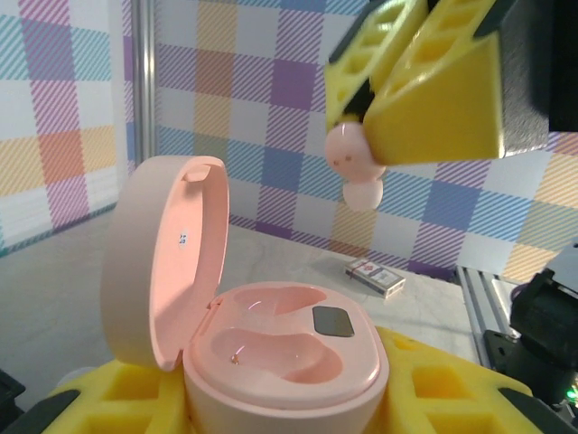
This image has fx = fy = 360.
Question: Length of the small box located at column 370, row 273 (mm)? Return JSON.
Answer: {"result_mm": 94}

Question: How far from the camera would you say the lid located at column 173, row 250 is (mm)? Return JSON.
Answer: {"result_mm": 80}

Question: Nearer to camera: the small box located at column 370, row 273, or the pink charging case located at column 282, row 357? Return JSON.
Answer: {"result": "pink charging case"}

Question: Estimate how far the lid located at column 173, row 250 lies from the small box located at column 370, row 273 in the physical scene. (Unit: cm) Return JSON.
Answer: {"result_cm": 56.3}

